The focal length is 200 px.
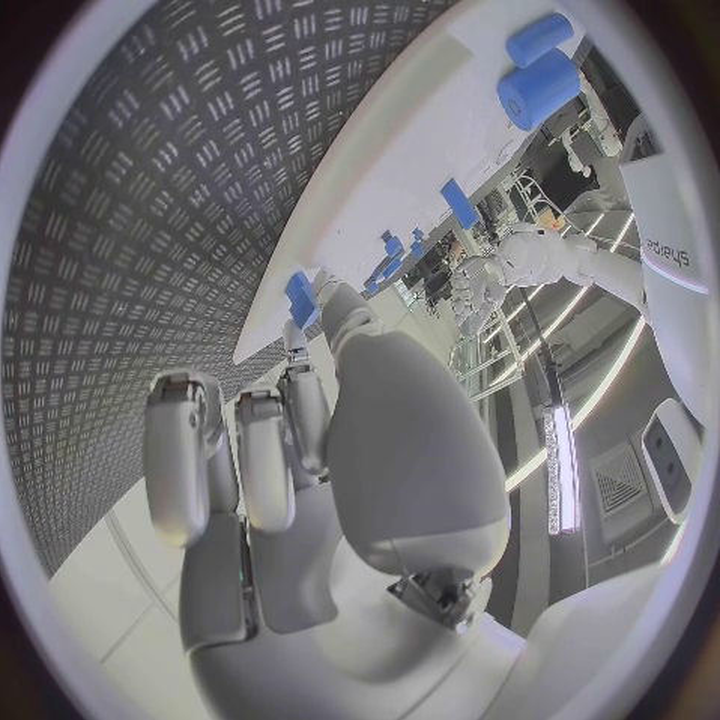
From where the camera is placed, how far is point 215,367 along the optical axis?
0.489ft

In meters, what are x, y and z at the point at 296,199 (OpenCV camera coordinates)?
(-0.029, -0.060, 0.081)

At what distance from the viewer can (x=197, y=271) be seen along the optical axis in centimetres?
6.7

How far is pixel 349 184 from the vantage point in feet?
0.250

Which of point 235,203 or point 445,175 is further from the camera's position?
point 445,175

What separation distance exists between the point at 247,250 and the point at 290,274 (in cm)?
3.9

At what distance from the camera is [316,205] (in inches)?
3.18

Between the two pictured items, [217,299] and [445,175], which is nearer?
[217,299]

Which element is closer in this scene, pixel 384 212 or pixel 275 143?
pixel 275 143

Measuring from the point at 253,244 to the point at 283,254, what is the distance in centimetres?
1.8

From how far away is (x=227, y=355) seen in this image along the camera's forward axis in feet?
0.505

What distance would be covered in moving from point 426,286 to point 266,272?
2095 mm

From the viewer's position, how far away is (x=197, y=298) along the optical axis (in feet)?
0.255

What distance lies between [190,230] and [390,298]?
4.890ft

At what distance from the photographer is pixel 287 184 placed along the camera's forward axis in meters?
0.070

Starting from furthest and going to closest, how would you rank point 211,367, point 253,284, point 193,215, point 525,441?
1. point 525,441
2. point 211,367
3. point 253,284
4. point 193,215

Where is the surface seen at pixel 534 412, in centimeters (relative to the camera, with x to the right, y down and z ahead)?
(246.9, 58.9, 223.8)

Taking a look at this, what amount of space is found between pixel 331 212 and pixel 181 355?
11.0cm

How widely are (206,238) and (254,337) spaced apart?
105mm

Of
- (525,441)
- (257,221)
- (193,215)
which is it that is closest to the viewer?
(193,215)

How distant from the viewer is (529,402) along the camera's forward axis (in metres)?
2.380

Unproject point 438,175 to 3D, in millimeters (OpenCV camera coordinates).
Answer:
(56, -104, 116)

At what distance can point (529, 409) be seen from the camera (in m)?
2.331
